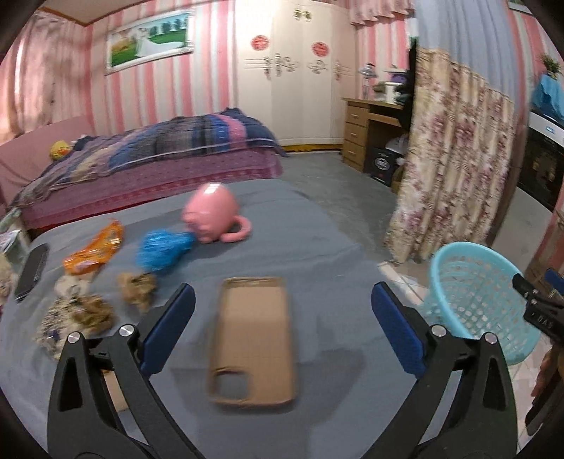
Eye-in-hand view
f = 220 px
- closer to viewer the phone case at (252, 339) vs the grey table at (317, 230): The phone case
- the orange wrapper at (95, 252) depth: 26.7 centimetres
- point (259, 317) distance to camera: 21.3 centimetres
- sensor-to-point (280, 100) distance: 226.6 centimetres
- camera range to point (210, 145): 105.7 centimetres
